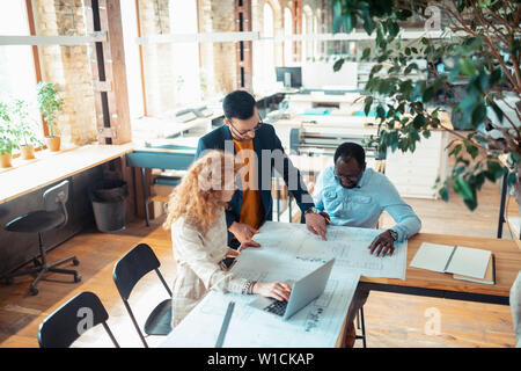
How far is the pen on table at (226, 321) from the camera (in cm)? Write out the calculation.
Edge pixels: (232, 301), (218, 348)
Actual size ≈ 15.9 cm
Apparent size = sqrt((232 - 218)^2 + (348 - 301)^2) = 49 px
Focal length ≈ 460 px
Distance from the camera = focal length * actual size / apparent size = 460 * 15.9 / 49 = 149.3 cm
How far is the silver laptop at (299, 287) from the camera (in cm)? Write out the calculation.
Edge pixels: (250, 305), (334, 261)
Actual size ≈ 32.8 cm
Apparent size = sqrt((334 - 250)^2 + (305 - 261)^2) = 95 px
Distance from the camera = focal length * actual size / apparent size = 460 * 32.8 / 95 = 158.8 cm
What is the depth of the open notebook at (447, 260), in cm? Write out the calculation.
Edge pixels: (414, 255), (495, 268)
Actual size ≈ 35.5 cm
Apparent size = sqrt((495 - 414)^2 + (268 - 255)^2) = 82 px
Distance from the camera = focal length * actual size / apparent size = 460 * 35.5 / 82 = 199.1 cm
